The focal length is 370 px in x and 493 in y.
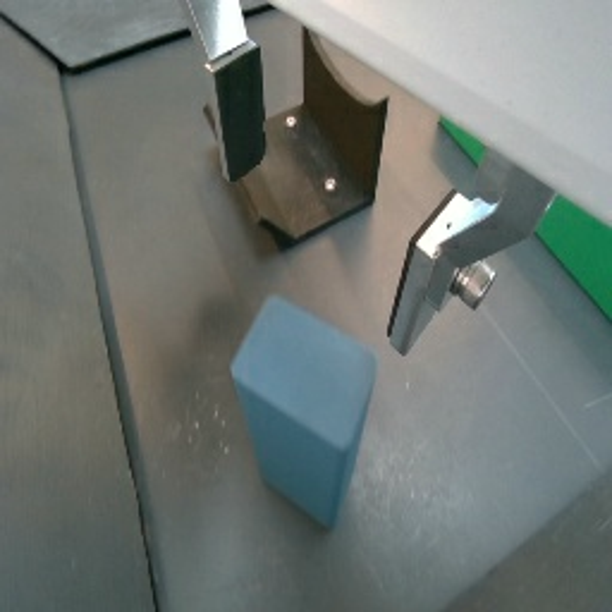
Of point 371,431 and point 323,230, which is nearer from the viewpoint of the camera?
point 371,431

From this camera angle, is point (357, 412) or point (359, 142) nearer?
point (357, 412)

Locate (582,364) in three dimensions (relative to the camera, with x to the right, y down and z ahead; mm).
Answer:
(191, 30, 249)

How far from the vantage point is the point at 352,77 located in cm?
40.6

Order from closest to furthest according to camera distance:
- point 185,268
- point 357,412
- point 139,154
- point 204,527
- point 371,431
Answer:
point 357,412
point 204,527
point 371,431
point 185,268
point 139,154

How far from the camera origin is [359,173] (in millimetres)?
314

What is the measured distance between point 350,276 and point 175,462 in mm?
157

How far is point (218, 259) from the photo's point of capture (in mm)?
299

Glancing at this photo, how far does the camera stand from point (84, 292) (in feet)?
0.872

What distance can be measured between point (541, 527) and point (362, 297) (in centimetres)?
15.0

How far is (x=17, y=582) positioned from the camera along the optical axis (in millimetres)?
158

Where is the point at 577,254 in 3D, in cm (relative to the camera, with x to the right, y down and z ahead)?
(20.5, -2.8, 27.2)

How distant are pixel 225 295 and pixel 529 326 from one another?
22.1cm

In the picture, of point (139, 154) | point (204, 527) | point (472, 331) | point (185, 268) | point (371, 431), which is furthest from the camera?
point (139, 154)

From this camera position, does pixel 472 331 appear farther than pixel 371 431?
Yes

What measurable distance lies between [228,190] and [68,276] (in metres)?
0.137

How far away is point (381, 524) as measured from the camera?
210 mm

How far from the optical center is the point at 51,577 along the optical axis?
16.6 cm

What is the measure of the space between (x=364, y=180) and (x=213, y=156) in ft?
0.474

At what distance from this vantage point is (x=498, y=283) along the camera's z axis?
0.921 ft

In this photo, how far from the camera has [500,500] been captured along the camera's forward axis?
213mm

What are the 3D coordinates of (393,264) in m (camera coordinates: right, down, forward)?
(0.073, -0.024, 0.291)

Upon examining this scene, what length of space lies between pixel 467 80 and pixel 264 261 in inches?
9.37
